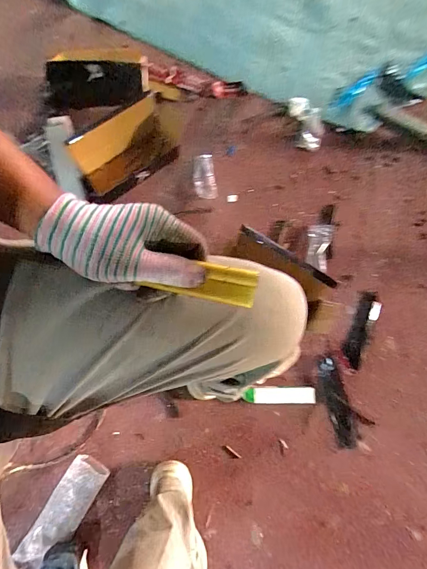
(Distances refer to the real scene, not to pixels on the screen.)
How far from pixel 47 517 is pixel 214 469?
39.2 cm

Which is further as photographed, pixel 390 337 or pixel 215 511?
pixel 390 337

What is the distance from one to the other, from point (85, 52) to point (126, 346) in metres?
1.180

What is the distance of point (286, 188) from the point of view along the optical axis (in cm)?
96.9

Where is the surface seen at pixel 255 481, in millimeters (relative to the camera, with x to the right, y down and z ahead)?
(101, 475, 812)

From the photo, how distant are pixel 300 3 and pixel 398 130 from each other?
57.8 cm

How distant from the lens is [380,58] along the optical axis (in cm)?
107.9

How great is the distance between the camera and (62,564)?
0.691 meters

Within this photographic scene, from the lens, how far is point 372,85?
1.040 meters

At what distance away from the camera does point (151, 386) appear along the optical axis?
0.339 metres

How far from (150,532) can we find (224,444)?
274 mm

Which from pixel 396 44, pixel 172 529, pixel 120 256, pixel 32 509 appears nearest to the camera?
pixel 120 256

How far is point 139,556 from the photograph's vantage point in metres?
0.541

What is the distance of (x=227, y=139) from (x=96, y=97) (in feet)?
1.346

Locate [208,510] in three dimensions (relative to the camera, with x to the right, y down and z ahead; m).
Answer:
(-0.013, 0.532, 0.796)

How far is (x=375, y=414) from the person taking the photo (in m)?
0.857

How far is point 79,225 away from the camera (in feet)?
0.891

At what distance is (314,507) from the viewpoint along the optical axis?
805mm

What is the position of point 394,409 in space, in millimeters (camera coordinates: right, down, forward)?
(460, 318, 861)

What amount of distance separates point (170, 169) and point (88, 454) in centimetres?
78.9

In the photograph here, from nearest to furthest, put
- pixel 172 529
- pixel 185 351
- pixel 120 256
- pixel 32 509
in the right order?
pixel 120 256, pixel 185 351, pixel 172 529, pixel 32 509

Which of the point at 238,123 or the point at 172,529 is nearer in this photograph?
the point at 172,529

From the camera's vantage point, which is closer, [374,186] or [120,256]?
[120,256]
